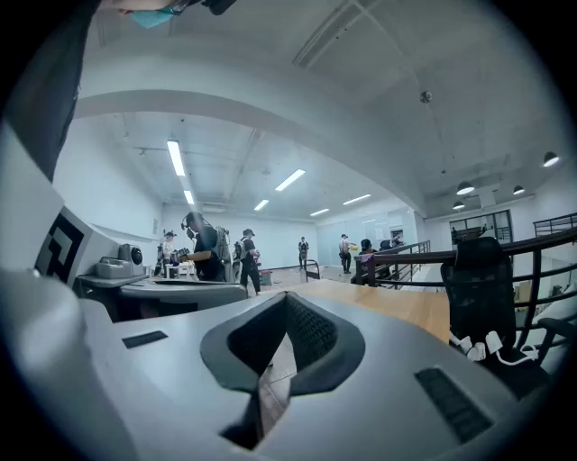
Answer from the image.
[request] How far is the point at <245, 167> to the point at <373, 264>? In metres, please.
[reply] 4.06 m
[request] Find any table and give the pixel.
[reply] <398, 305>
